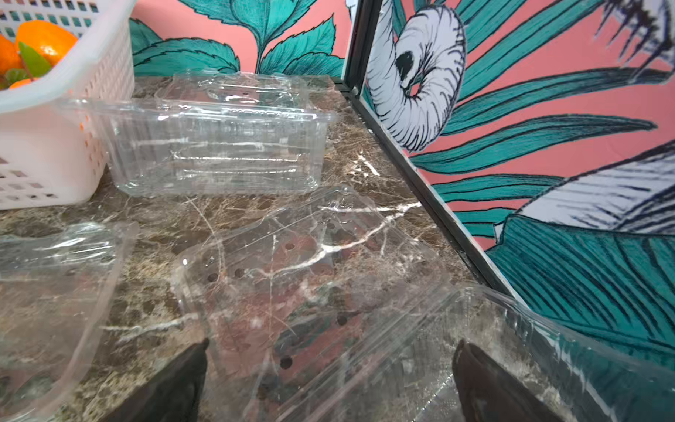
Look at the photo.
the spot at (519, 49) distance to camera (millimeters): 246
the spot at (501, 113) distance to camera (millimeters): 272
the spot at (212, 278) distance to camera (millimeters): 188
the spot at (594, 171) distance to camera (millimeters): 212
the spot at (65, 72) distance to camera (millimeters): 139
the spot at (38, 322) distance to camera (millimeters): 150
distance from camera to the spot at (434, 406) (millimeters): 165
